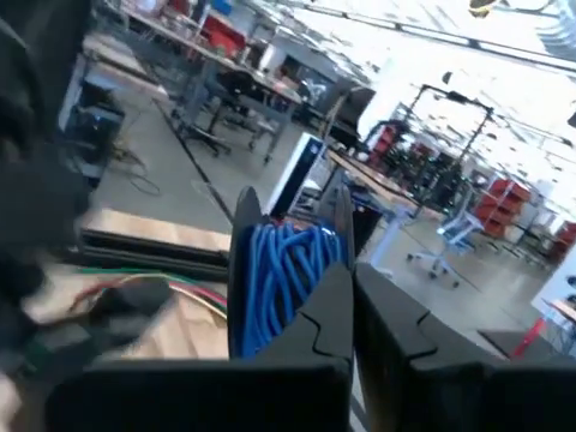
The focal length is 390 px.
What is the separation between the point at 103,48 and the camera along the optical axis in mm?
2224

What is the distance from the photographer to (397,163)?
384.7cm

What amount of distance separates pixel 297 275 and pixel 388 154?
13.070 ft

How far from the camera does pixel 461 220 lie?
392.7 cm

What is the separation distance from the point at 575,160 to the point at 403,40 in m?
2.643

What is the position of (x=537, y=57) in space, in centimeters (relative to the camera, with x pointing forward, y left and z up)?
(372.3, -255.0, 162.7)

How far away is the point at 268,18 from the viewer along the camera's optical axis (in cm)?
520.1

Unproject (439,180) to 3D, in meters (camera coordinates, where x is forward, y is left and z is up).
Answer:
(3.821, -1.552, 0.362)

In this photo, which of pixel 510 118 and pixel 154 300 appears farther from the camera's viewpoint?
pixel 510 118

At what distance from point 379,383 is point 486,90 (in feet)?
17.915

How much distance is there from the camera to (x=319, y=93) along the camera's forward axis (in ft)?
16.814

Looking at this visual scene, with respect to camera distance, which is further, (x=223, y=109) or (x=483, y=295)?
(x=223, y=109)

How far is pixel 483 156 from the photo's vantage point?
16.164 feet

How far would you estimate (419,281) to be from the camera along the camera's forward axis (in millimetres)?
3871

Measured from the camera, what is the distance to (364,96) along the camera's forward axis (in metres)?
4.069

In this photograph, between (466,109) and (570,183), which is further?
(570,183)

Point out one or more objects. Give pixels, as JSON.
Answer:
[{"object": "cord coil", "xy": [283, 282]}]

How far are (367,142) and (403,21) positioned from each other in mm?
1891
